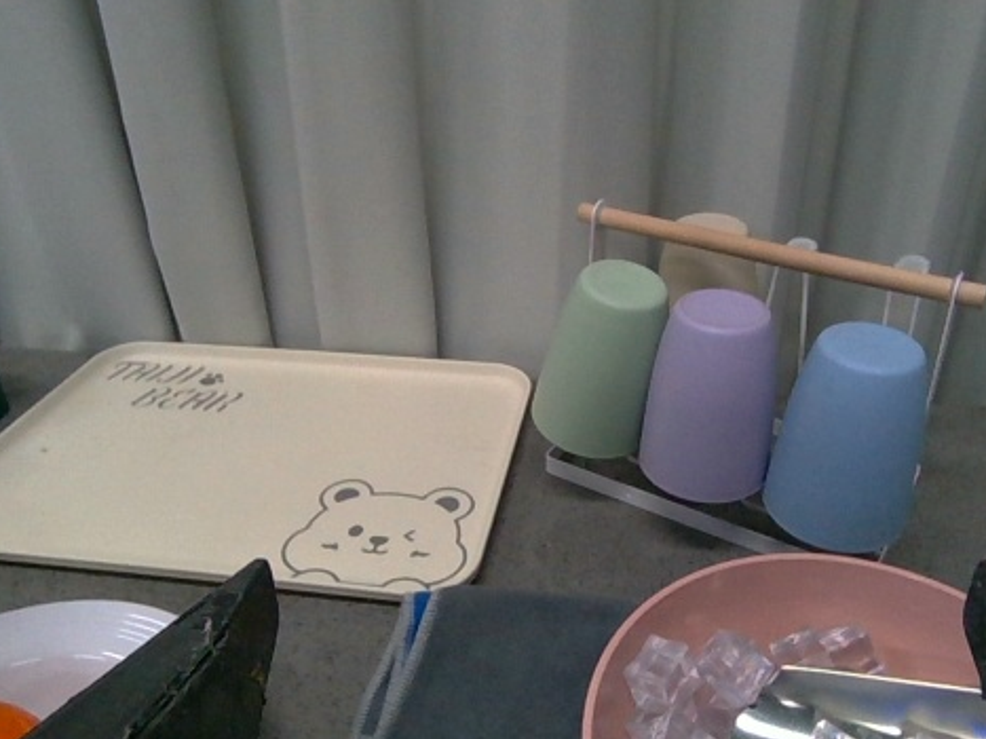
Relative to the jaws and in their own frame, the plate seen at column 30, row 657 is 26.8 centimetres left, 26.1 centimetres down and 22.5 centimetres forward.
